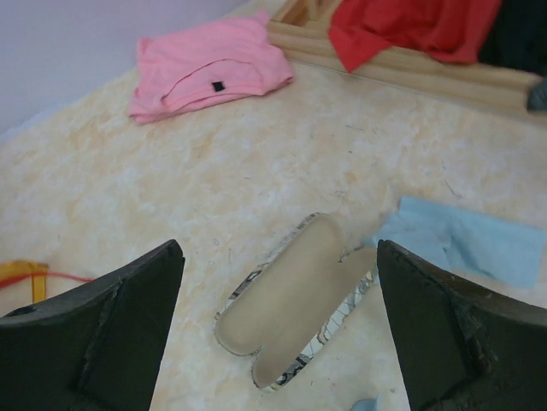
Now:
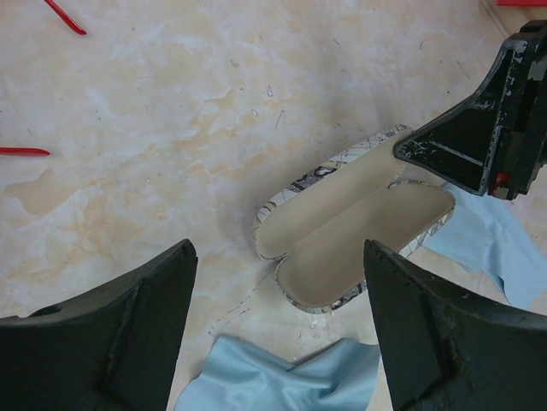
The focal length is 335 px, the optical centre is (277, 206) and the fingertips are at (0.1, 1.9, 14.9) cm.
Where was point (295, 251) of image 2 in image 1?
[272, 340]
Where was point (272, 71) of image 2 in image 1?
[212, 227]
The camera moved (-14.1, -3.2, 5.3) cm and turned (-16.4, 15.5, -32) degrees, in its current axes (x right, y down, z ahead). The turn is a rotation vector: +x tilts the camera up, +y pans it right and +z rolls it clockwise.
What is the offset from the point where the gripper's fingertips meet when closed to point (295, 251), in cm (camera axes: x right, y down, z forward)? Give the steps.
Match in image 1: (272, 340)
Lens distortion: small
With the camera's turn undone = (272, 340) rotated by (16.4, -15.5, 32) degrees = (140, 199)
Disparity in x = 140 - 295 = -155 px
Pixels from centre = 140 - 277 = -137 px
Depth = (focal length · move right - pixels from centre · move ahead) / disparity = (335 · (-14.1) - (-137) · 5.3) / (-155) = (-4723.5 - (-726.1)) / (-155) = -3997.4 / (-155) = 25.8 cm
Right of the camera = (x - centre x) · depth / focal length = (295 - 277) · 25.8 / 335 = 1.4 cm
Down from the camera = (y - centre y) · depth / focal length = (251 - 206) · 25.8 / 335 = 3.5 cm
Offset = (right, down, depth) - fingertips = (1.4, 3.5, 25.8) - (0.1, 1.9, 14.9) = (1.3, 1.6, 10.9) cm
Between the fingers? no
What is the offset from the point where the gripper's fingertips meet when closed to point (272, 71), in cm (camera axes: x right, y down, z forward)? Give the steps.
Match in image 1: (212, 227)
Lens distortion: small
With the camera's turn undone = (212, 227) rotated by (16.4, -15.5, 32) degrees = (137, 61)
Disparity in x = 137 - 272 = -135 px
Pixels from centre = 137 - 277 = -140 px
Depth = (focal length · move right - pixels from centre · move ahead) / disparity = (335 · (-14.1) - (-140) · 5.3) / (-135) = (-4723.5 - (-742)) / (-135) = -3981.5 / (-135) = 29.5 cm
Right of the camera = (x - centre x) · depth / focal length = (272 - 277) · 29.5 / 335 = -0.4 cm
Down from the camera = (y - centre y) · depth / focal length = (71 - 206) · 29.5 / 335 = -11.9 cm
Offset = (right, down, depth) - fingertips = (-0.4, -11.9, 29.5) - (0.1, 1.9, 14.9) = (-0.5, -13.8, 14.6) cm
Between the fingers? no
